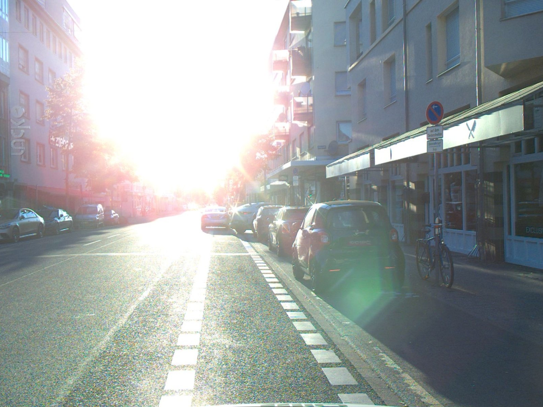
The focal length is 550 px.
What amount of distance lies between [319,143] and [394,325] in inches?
1139

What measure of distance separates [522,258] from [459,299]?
14.6 feet

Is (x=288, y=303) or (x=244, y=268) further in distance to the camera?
(x=244, y=268)

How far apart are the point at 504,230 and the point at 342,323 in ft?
23.1

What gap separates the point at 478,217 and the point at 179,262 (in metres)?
7.69

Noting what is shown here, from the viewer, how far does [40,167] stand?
39.5 meters

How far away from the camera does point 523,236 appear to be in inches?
476

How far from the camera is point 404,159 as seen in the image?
17114 mm

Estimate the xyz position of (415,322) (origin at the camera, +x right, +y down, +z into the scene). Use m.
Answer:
(1.88, 1.48, 7.16)

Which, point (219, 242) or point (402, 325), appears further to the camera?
point (219, 242)

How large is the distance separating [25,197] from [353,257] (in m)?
34.6

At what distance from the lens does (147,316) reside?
7699 mm

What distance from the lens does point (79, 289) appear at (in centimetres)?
1017

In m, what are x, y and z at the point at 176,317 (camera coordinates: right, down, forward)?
(-1.32, 1.52, 7.66)

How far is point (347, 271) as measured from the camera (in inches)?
371

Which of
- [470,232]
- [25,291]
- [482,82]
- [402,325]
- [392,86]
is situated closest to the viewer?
[402,325]

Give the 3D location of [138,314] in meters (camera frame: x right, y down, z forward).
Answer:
(-1.91, 1.52, 7.91)

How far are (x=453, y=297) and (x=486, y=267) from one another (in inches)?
142

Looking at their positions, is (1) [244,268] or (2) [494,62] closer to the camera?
(2) [494,62]

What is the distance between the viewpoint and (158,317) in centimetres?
760

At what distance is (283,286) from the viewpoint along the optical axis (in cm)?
1065

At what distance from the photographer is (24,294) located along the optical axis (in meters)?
9.49

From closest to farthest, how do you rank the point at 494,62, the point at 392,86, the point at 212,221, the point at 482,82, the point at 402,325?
1. the point at 402,325
2. the point at 494,62
3. the point at 482,82
4. the point at 392,86
5. the point at 212,221
